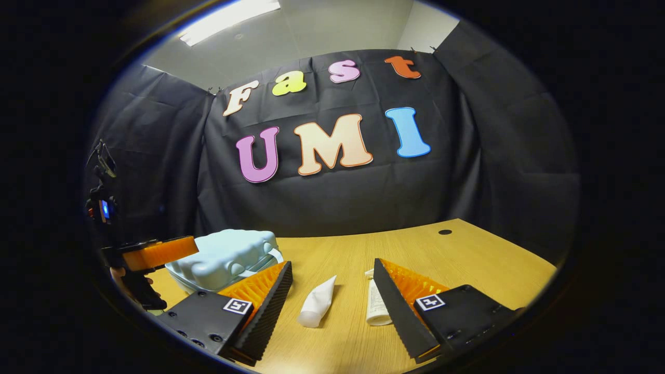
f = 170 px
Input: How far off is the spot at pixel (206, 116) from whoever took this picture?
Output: 967 millimetres
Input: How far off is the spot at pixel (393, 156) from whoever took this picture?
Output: 739 millimetres
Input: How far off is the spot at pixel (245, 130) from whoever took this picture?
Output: 923 millimetres
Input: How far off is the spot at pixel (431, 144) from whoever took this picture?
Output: 695 millimetres
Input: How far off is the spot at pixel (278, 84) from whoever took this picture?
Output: 895 millimetres
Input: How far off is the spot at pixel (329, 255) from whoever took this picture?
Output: 548 millimetres
